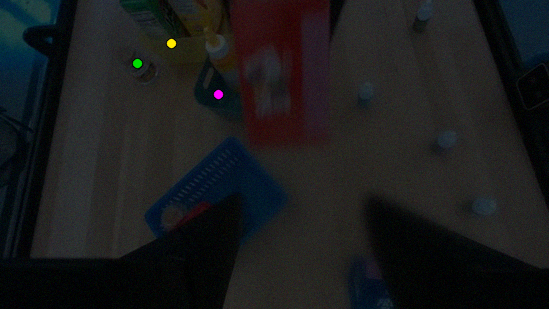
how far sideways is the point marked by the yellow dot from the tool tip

17.2 cm left.

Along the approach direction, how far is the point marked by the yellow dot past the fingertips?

35.8 cm.

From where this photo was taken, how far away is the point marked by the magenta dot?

42.6 cm.

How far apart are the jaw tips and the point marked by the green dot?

44.1 cm.

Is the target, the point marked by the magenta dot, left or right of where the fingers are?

Left.

